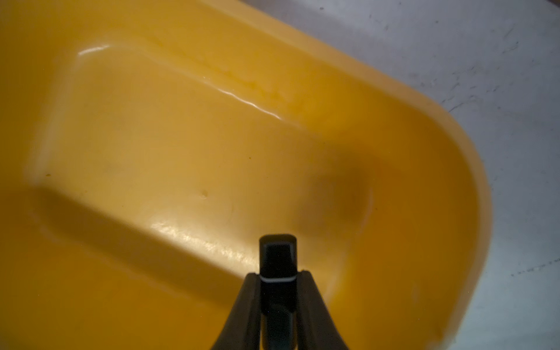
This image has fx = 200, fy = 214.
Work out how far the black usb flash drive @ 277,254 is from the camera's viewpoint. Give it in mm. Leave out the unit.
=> 80
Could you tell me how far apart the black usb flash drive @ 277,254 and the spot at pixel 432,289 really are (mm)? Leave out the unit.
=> 68
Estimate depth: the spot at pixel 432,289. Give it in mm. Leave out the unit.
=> 84
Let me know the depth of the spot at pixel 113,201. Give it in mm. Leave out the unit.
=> 136
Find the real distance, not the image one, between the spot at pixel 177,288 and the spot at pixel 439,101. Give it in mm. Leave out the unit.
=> 220
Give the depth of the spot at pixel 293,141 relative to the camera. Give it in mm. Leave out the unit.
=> 134
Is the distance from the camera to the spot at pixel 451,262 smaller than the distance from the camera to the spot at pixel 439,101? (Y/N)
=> Y
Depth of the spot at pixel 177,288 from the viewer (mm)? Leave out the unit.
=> 137
